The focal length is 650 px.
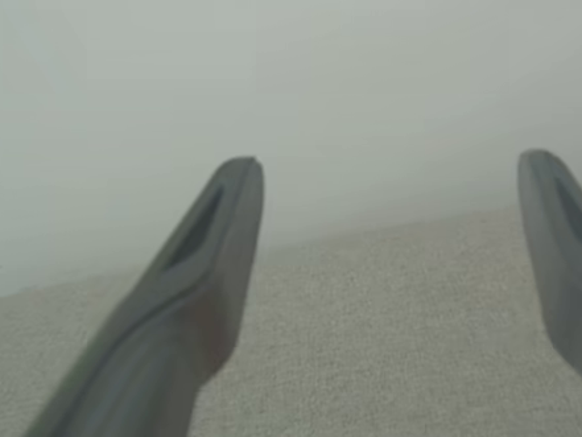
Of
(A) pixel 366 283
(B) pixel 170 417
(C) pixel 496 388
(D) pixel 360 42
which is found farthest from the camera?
(D) pixel 360 42

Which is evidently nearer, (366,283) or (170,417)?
(170,417)

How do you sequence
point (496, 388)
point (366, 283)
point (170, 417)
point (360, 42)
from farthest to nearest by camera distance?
point (360, 42), point (366, 283), point (496, 388), point (170, 417)

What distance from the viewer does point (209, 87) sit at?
597 millimetres

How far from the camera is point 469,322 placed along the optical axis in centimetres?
35.6

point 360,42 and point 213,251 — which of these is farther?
point 360,42

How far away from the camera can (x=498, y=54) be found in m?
0.57

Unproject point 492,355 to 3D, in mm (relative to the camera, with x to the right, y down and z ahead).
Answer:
(103, 70, 329)

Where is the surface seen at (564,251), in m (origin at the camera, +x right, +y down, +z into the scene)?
(0.035, 0.005, 0.079)

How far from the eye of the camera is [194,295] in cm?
8.4

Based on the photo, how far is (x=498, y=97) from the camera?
59.3 cm

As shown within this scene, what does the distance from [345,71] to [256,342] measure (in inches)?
11.45

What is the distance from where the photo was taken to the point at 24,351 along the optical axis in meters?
0.44

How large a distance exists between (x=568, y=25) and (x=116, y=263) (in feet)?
1.62

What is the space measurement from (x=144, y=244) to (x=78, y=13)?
0.23 metres

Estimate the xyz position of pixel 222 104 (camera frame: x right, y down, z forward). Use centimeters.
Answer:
(-6.1, -10.5, 60.5)

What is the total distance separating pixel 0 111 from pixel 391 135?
1.136ft

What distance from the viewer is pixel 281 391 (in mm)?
347

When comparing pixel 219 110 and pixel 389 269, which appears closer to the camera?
pixel 389 269

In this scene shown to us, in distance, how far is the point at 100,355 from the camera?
7.8 cm

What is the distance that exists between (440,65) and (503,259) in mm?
244

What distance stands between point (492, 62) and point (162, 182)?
1.087ft

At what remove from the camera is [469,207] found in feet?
2.13
